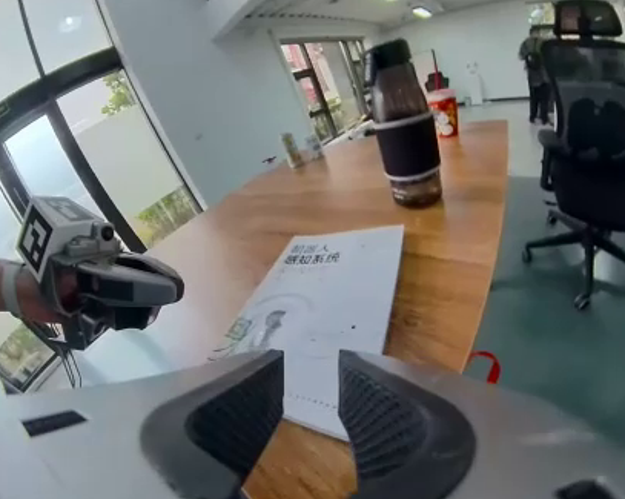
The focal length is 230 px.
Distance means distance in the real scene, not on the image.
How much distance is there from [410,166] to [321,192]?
28.9 centimetres

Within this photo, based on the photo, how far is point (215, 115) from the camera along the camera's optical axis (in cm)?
265.0

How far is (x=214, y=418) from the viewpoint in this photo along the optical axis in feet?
0.20

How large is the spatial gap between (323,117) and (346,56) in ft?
6.71

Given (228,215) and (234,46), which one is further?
(234,46)

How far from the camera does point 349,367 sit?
0.319 ft

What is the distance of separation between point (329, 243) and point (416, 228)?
134 millimetres

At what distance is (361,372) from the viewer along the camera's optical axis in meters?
0.09

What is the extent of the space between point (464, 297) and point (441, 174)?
0.32 metres

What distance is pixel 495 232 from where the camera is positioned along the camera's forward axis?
0.26 meters

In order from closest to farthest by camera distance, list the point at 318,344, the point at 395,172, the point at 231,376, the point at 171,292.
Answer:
the point at 231,376
the point at 171,292
the point at 318,344
the point at 395,172

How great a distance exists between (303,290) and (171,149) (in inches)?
119.42

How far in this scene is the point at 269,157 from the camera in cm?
330.6

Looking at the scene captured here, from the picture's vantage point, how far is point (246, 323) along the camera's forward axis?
0.28 meters

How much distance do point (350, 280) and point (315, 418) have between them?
157 millimetres

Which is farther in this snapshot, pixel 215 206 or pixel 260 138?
pixel 260 138

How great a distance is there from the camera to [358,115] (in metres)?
5.11

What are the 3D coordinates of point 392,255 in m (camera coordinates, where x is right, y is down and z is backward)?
(0.100, 0.008, -0.282)

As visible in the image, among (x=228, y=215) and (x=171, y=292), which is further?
(x=228, y=215)

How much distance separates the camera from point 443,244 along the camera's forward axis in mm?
278

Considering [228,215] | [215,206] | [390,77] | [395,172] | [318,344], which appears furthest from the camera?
[215,206]

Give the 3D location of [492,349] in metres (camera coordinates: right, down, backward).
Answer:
(0.769, 0.433, -0.815)

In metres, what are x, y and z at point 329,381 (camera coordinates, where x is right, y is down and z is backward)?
(0.015, 0.114, -0.186)
